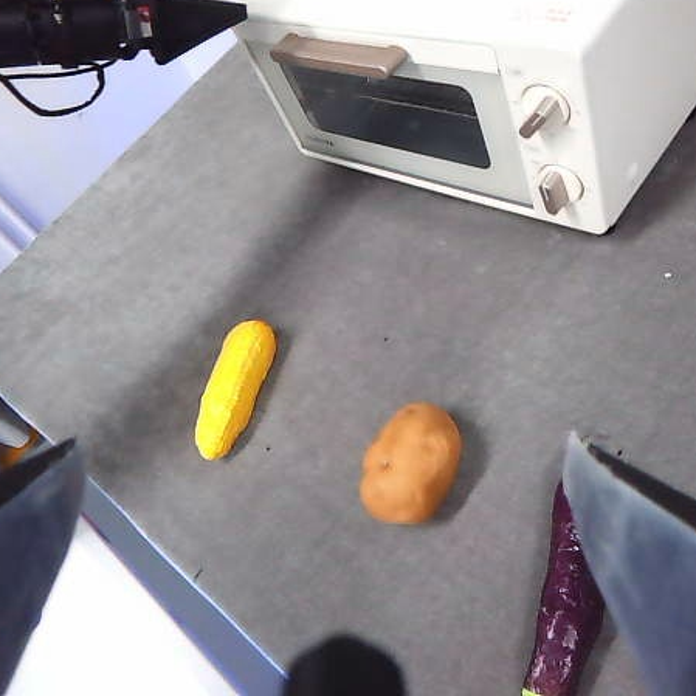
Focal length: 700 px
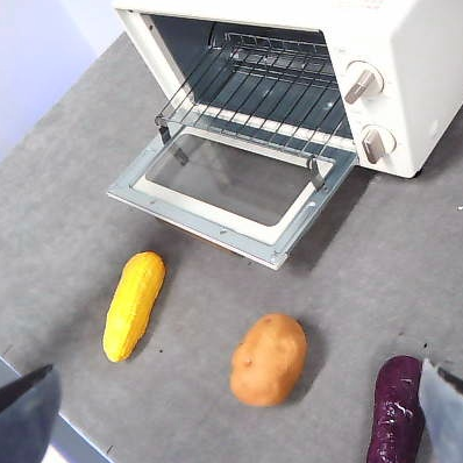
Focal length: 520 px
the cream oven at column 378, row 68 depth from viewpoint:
17.4 in.
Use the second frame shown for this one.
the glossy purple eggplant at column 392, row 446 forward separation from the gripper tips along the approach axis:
8.6 in.
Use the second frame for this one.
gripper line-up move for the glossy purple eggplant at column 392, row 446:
Right by 4.5 in, down by 7.9 in.
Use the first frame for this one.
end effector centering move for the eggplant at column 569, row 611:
Right by 5.4 in, down by 9.1 in.
